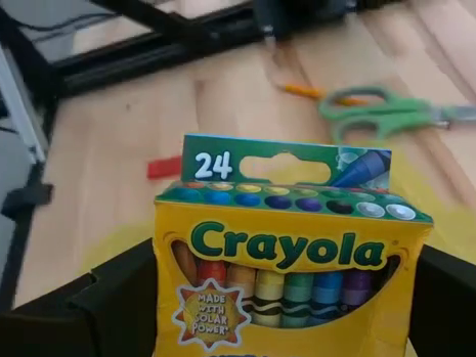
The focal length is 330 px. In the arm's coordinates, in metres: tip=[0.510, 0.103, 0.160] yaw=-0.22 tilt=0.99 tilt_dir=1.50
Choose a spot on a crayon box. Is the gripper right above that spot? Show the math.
Crayon box: at (292, 262)
Going straight down, the gripper lands at: (280, 243)
Offset right in the image ≈ 0.005 m
Offset up in the image ≈ -0.013 m
Image right, in the arm's axes = (cos(yaw), sin(yaw)) = (cos(-0.22), sin(-0.22)) = (0.976, -0.218)
Image up, in the arm's axes = (-sin(yaw), cos(yaw)) = (0.218, 0.976)
Move = offset right × image right + offset up × image up = 0.005 × (0.976, -0.218) + (-0.013) × (0.218, 0.976) = (0.002, -0.014) m
New position = tip + move = (0.510, 0.103) + (0.002, -0.014) = (0.512, 0.089) m
Length of the move = √(0.002² + (-0.014)²) = 0.014 m
Lined up (within 0.02 m)? 0.014 < 0.02, so yes
